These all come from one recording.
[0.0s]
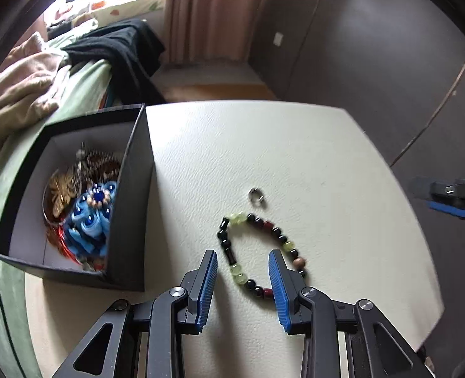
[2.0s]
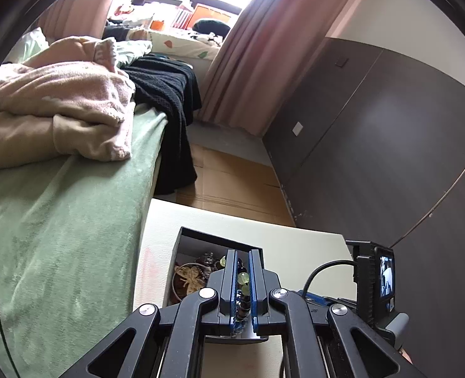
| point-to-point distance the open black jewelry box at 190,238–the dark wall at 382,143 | 86.7 cm |
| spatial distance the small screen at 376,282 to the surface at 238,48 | 145.3 cm |
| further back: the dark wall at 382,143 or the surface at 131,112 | the dark wall at 382,143 |
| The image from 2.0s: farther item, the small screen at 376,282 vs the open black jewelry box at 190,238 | the open black jewelry box |
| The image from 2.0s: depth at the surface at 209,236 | 21.3 cm |
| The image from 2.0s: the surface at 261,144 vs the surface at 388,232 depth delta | 114.1 cm |
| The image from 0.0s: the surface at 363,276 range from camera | 12.6 cm |
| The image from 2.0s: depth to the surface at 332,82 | 100.5 cm |
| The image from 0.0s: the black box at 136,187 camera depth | 10.9 cm |
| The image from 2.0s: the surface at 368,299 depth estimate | 11.5 cm |
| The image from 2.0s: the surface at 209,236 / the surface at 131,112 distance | 38.8 cm |
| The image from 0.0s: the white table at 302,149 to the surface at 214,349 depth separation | 10.9 cm |
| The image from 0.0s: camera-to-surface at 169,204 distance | 14.3 cm |
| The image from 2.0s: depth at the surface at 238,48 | 110.2 cm |
